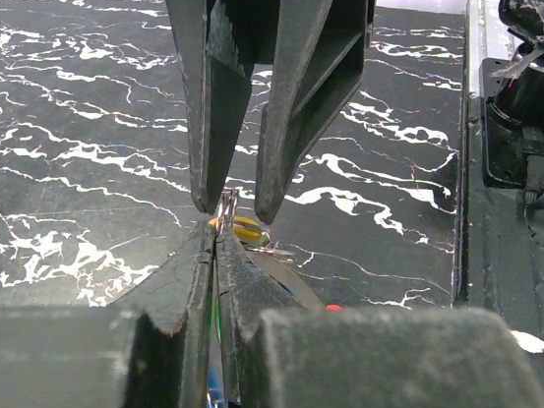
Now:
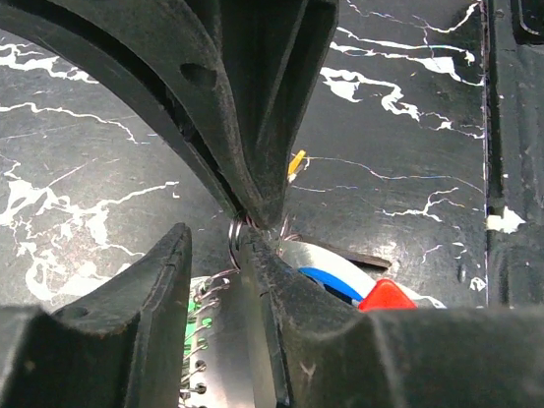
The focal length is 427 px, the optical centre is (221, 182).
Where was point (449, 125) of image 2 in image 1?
[426, 240]
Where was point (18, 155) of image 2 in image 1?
[88, 224]
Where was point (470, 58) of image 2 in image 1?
[447, 192]
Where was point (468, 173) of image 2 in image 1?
[439, 279]
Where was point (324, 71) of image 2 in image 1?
[331, 189]
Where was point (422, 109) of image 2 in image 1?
[406, 226]
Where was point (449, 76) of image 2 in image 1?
[429, 204]
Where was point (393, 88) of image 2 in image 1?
[384, 208]
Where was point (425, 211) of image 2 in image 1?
[402, 303]
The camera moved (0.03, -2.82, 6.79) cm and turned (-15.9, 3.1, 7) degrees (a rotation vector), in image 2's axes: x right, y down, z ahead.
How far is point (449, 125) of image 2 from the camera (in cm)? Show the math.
Match in image 1: (426, 240)
Lens distortion: small
With the camera's turn undone = (426, 240) rotated by (15.9, -3.1, -7) degrees = (398, 97)
Shift in x = 398 − 449 = -51 px
Pixels from centre = 398 − 221 = 177 px
Depth = (focal length × move right − pixels from centre × move ahead) / shift = (427 × 0.03 − 177 × 6.79) / (-51) = (12.81 − 1201.83) / (-51) = -1189.02 / (-51) = 23.3 cm
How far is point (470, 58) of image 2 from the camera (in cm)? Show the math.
Match in image 1: (447, 192)
Lens distortion: small
With the camera's turn undone = (447, 192) rotated by (15.9, -3.1, -7) degrees = (419, 46)
Shift in x = 419 − 470 = -51 px
Pixels from centre = 419 − 221 = 198 px
Depth = (focal length × move right − pixels from centre × move ahead) / shift = (427 × 0.03 − 198 × 6.79) / (-51) = (12.81 − 1344.42) / (-51) = -1331.61 / (-51) = 26.1 cm
